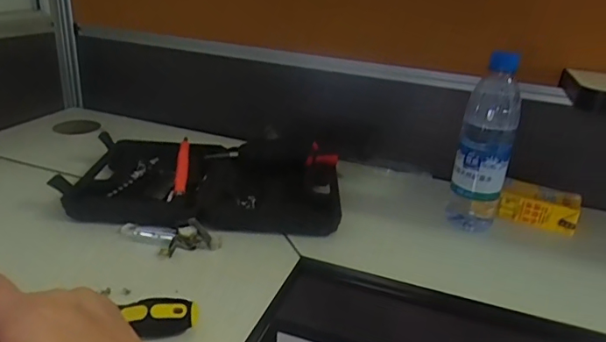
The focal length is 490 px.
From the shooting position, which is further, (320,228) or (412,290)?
(320,228)

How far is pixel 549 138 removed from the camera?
58.2 cm

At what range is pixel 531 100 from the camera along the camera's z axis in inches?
26.47

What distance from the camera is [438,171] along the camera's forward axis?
75.1 cm

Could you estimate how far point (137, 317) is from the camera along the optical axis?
41.4 cm

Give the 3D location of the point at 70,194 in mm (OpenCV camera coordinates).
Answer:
(-281, 28, 593)

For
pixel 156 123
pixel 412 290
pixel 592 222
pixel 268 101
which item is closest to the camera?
pixel 412 290

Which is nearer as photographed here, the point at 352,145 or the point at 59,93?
the point at 352,145

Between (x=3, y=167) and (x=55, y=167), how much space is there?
0.070 metres

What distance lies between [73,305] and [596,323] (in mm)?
632

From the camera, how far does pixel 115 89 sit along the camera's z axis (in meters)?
0.940

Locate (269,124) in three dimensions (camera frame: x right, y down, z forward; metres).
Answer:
(-0.058, -0.081, 0.847)

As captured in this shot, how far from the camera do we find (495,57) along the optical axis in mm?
542

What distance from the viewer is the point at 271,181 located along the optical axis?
0.687 meters

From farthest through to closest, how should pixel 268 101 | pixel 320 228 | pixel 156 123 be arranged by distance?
pixel 156 123, pixel 268 101, pixel 320 228

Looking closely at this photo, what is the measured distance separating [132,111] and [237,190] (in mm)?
411

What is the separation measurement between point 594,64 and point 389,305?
0.390 meters

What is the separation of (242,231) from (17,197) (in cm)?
30.8

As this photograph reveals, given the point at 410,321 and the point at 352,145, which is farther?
the point at 352,145

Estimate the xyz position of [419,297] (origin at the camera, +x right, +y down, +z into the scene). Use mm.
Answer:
(125, 135, 522)

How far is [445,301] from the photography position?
51.5 centimetres

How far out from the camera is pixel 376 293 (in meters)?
0.540

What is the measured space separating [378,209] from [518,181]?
0.633 ft
